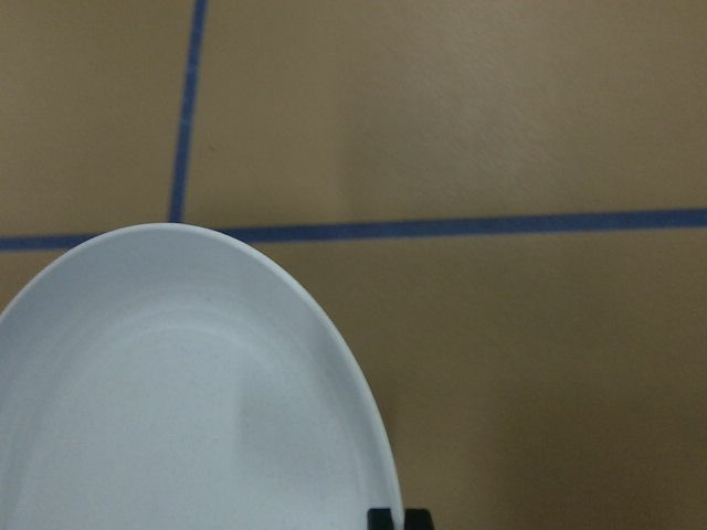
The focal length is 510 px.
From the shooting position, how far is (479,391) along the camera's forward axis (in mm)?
257

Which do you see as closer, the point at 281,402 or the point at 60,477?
the point at 281,402

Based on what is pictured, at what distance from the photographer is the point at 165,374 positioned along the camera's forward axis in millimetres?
209

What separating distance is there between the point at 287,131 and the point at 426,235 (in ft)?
0.36

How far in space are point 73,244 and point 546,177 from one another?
29.0 cm

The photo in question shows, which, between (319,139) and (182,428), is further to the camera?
(319,139)

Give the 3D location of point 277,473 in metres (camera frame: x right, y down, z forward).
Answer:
(-0.028, 0.077, 0.188)

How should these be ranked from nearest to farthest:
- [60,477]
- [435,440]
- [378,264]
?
[60,477], [435,440], [378,264]

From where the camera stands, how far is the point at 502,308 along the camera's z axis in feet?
0.87

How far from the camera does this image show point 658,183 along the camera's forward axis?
265 millimetres

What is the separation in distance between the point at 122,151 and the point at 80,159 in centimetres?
3.1

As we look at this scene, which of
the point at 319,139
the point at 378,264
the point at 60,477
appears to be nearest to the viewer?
the point at 60,477

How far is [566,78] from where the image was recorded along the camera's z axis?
28.9cm

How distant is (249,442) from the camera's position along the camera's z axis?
0.632 ft

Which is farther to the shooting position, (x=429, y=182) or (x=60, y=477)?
(x=429, y=182)

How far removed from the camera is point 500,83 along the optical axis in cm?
29.5

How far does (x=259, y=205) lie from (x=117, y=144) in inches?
4.45

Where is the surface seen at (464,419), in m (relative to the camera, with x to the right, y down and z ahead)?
(0.055, 0.078, 0.255)

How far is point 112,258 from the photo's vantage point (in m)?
0.20

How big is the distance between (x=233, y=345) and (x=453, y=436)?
12.2 centimetres

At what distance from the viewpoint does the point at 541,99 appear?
0.946ft

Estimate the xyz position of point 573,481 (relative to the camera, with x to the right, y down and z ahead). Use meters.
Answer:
(0.103, 0.103, 0.239)

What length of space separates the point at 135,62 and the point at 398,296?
0.25 metres
